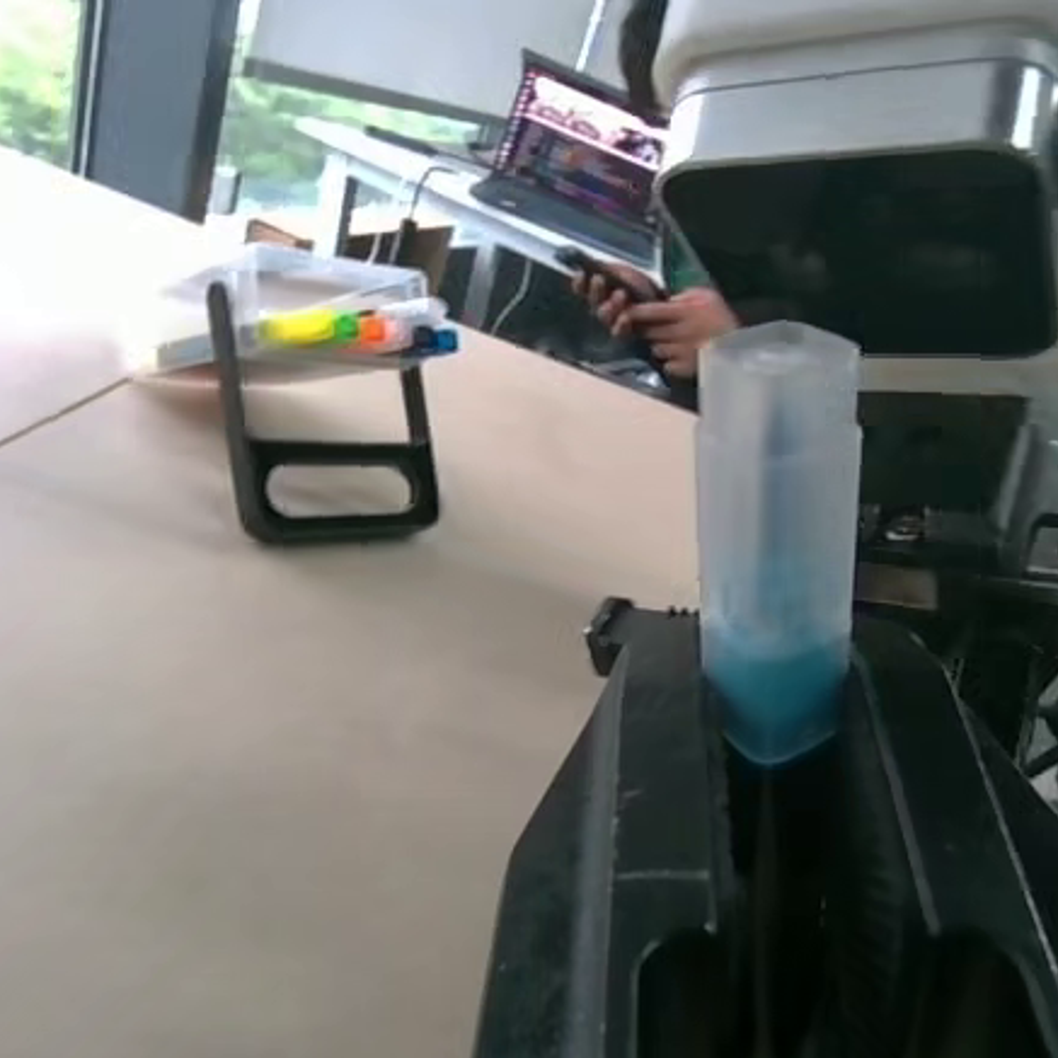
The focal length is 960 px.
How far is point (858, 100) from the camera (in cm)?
8.9
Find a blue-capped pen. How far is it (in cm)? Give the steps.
Pixel: (773, 545)
Endpoints: (778, 325), (778, 763)
Apparent size = 763 - 325 = 438 px
True size ~ 3.3 cm
Depth = focal length * true size / apparent size = 960 * 3.3 / 438 = 7.2 cm
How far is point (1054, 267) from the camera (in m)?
0.10
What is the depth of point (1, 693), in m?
0.23
